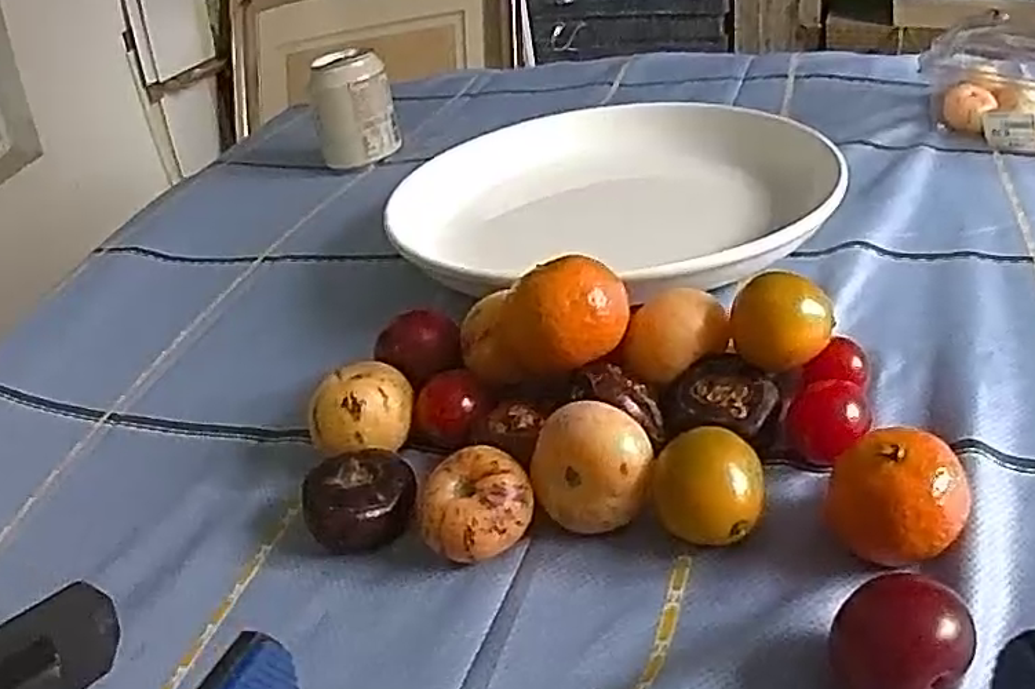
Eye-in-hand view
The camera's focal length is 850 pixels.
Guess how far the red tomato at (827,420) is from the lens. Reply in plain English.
The distance from the camera to the red tomato at (827,420) is 29.7 centimetres.
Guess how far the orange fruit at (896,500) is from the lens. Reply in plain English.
The distance from the camera to the orange fruit at (896,500) is 24.8 centimetres.
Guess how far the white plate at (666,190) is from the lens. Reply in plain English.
The distance from the camera to the white plate at (666,190) is 50.9 centimetres.
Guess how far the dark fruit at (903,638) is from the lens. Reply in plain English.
The distance from the camera to the dark fruit at (903,638) is 20.9 centimetres.
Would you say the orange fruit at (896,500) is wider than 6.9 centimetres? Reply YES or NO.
NO.
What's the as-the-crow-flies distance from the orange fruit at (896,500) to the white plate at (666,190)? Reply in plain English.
The orange fruit at (896,500) and the white plate at (666,190) are 31.3 centimetres apart.
